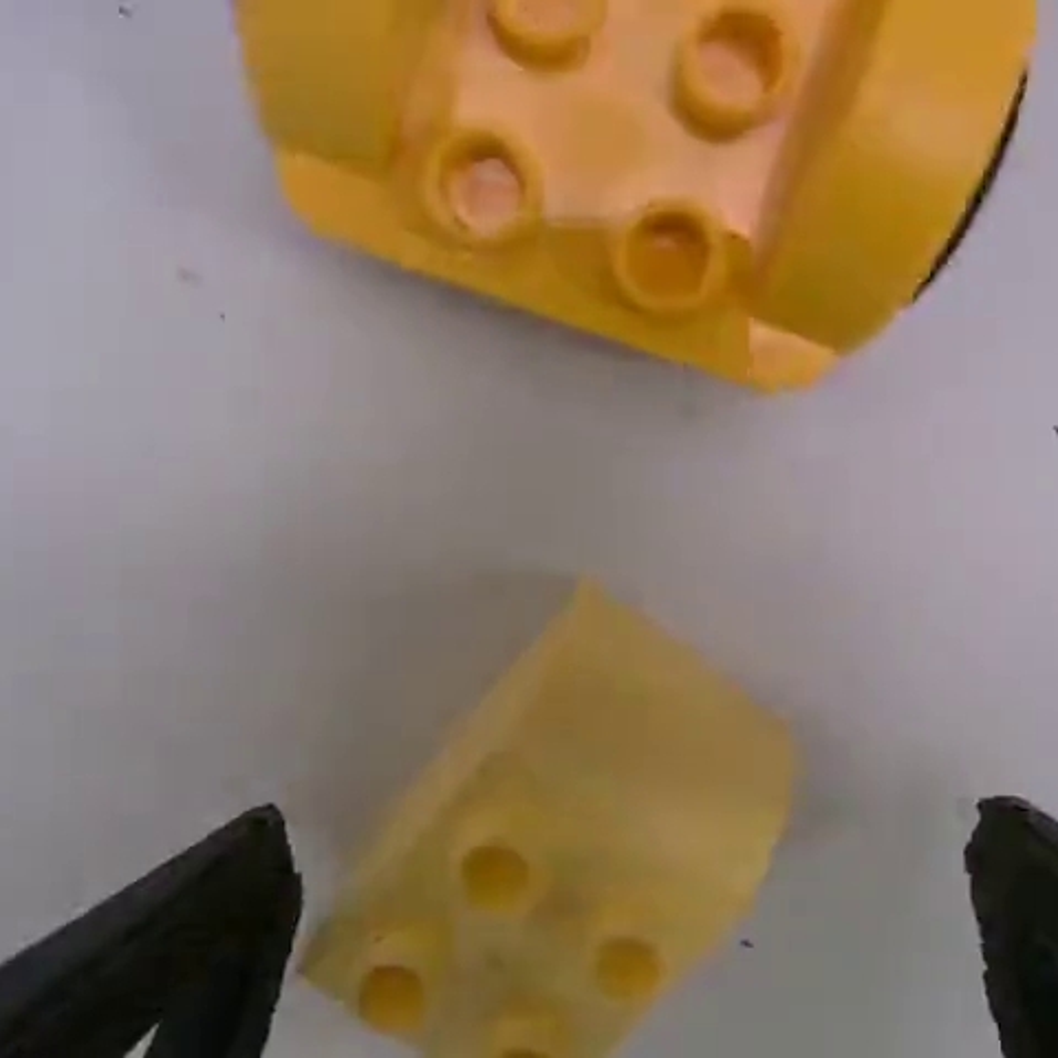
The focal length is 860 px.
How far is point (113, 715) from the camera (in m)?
0.099
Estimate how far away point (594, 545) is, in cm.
9.9
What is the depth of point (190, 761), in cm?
10.1
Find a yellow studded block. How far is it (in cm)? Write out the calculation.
Location: (717, 186)
Edges: (287, 193), (970, 193)
Apparent size = 970 - 287 = 683 px
Actual size ≈ 5.5 cm
Depth = focal length · actual size / apparent size = 860 · 5.5 / 683 = 6.9 cm
